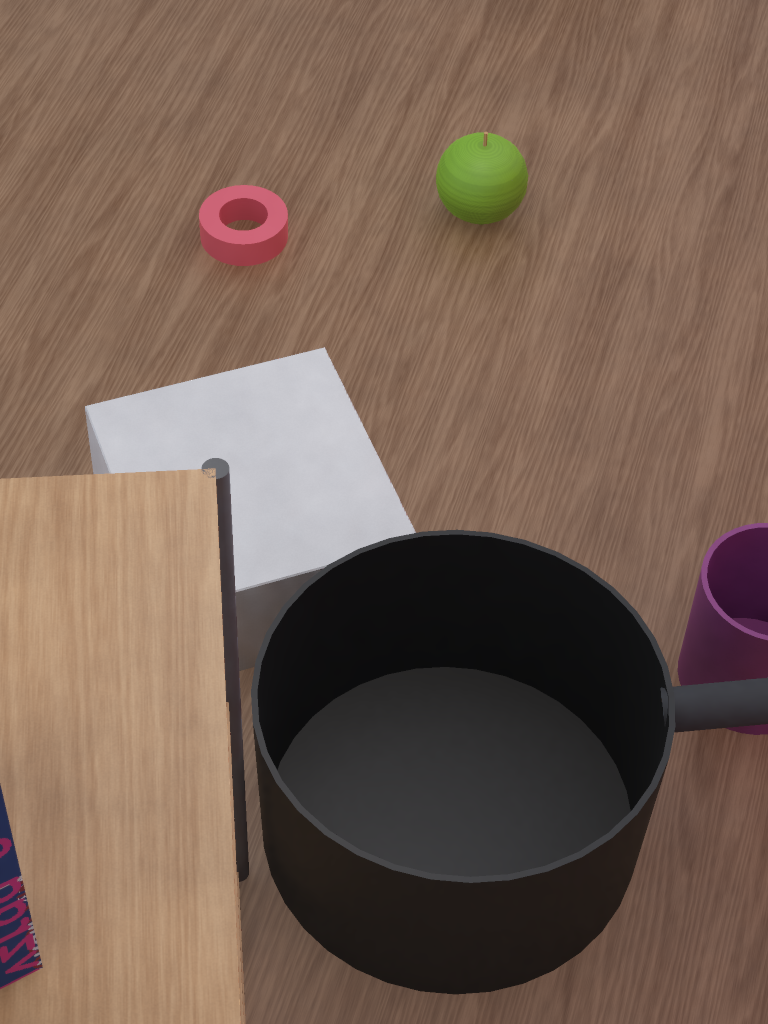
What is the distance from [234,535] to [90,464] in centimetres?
16.2

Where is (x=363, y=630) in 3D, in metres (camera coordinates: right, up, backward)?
(-0.011, -0.062, -1.012)

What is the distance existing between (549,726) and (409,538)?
0.463ft

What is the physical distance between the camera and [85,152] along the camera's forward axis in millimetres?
1330

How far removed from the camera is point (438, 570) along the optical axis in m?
0.99

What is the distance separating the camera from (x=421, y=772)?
1012 mm

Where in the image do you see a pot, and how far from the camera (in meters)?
[464, 755], 1.020 meters

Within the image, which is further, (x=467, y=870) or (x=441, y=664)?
(x=441, y=664)

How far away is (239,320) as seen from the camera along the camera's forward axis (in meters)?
1.23

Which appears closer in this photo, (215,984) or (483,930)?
(215,984)

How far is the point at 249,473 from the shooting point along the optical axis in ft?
3.45

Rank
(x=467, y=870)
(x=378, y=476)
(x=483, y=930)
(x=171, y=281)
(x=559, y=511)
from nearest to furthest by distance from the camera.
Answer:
(x=483, y=930) → (x=467, y=870) → (x=378, y=476) → (x=559, y=511) → (x=171, y=281)

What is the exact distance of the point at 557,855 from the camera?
0.98 m

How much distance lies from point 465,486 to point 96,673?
49.8 centimetres

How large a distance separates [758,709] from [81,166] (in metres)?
0.65

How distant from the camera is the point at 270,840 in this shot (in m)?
0.94

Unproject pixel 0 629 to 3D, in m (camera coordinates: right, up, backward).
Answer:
(-0.136, -0.042, -0.687)

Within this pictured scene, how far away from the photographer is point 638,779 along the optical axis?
0.98m
